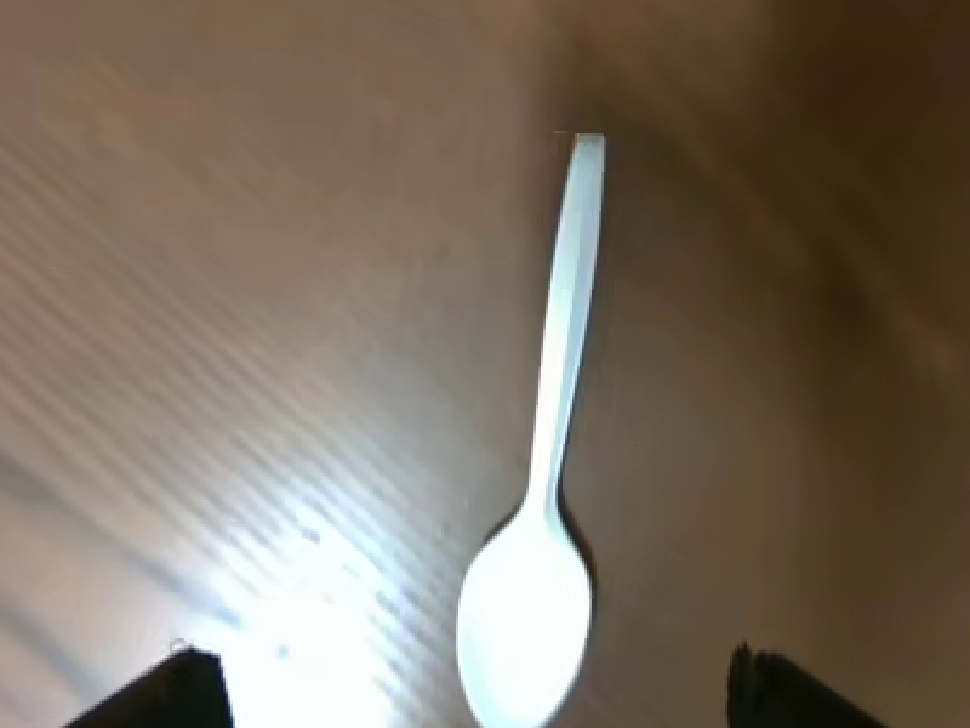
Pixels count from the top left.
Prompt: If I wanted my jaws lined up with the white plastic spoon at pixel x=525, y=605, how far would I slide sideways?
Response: right 0.017 m

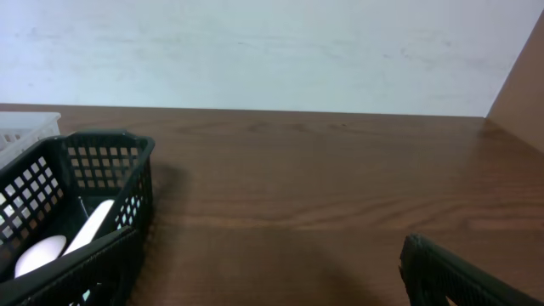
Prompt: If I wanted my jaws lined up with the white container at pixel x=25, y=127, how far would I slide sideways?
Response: left 0.323 m

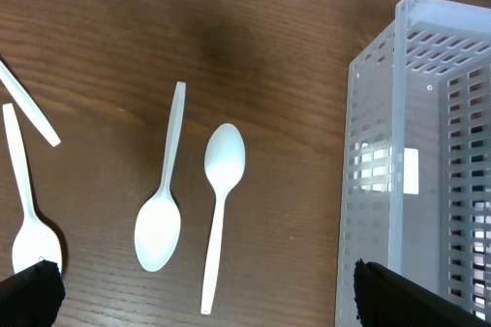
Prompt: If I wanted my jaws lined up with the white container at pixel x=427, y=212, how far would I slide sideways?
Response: right 0.220 m

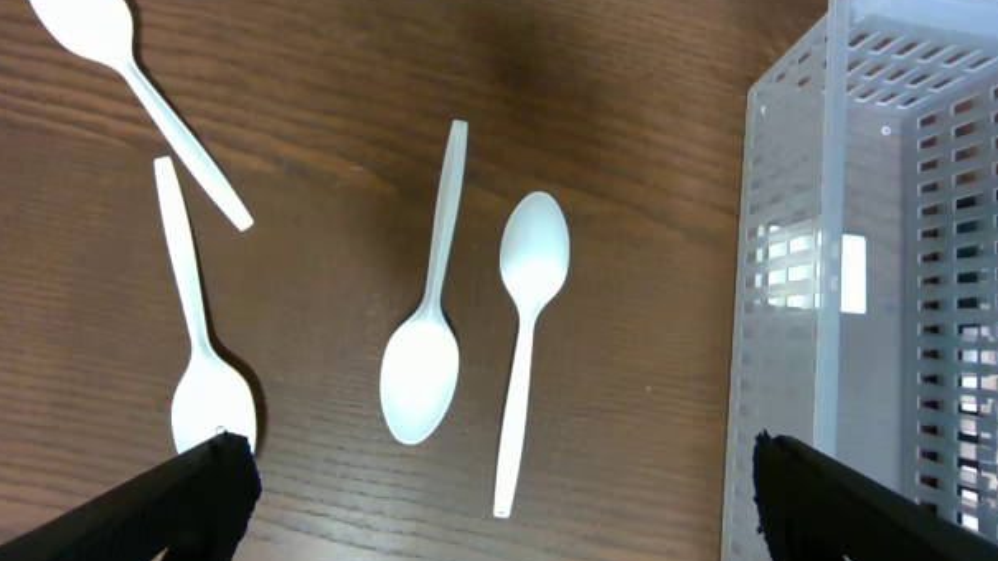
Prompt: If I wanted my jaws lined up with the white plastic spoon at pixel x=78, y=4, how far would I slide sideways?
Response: left 0.214 m

